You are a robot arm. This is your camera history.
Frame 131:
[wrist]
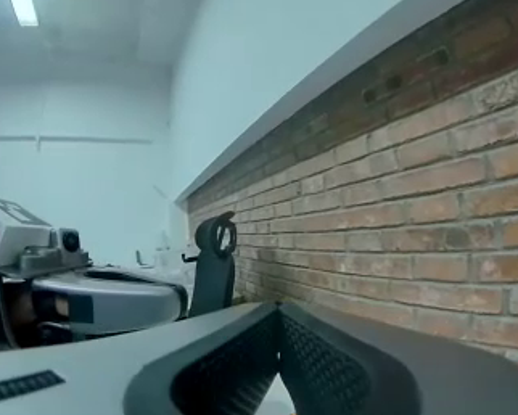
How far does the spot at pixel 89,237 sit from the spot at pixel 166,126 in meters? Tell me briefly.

I'd say 1.42m.

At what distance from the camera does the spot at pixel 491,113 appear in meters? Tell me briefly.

That's 0.29m.

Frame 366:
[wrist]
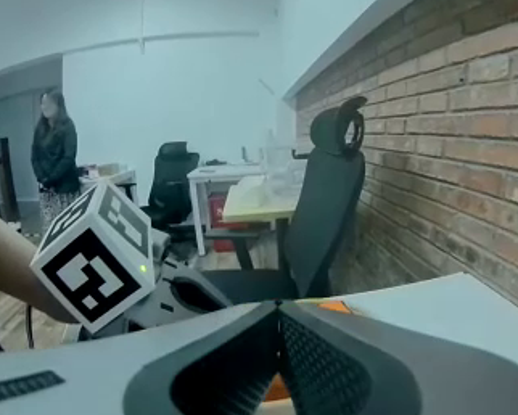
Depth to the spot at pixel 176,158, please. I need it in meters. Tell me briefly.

The spot at pixel 176,158 sits about 2.36m away.

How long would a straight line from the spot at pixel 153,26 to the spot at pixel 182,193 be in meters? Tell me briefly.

Around 1.71m.

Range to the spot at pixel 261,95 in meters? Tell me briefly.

That's 2.29m.

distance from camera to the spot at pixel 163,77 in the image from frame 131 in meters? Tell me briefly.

2.60m, roughly.

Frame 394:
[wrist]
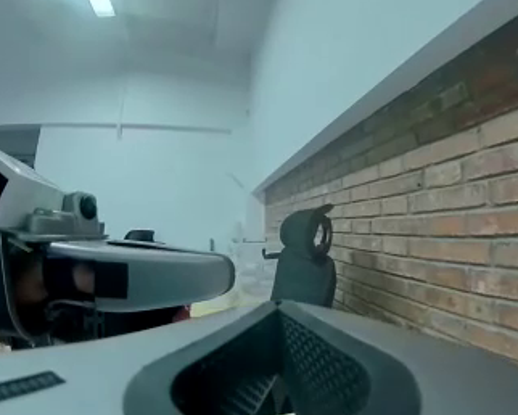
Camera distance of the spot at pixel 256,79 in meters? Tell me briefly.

The spot at pixel 256,79 sits about 2.19m away.

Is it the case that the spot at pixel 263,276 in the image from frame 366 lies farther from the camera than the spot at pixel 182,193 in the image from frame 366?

no

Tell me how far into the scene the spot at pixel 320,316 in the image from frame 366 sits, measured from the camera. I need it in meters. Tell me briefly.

0.10m from the camera.

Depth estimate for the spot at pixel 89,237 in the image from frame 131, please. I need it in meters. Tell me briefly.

That's 2.19m.

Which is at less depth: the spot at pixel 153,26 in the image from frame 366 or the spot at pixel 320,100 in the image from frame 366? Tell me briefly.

The spot at pixel 320,100 in the image from frame 366 is nearer the lens.

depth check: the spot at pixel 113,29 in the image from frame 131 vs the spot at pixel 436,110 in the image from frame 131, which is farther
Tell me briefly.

That would be the spot at pixel 113,29 in the image from frame 131.

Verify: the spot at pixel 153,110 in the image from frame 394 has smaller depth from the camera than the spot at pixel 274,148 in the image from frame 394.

no

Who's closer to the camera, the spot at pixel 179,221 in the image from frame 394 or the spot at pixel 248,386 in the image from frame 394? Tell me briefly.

The spot at pixel 248,386 in the image from frame 394, by the look of it.

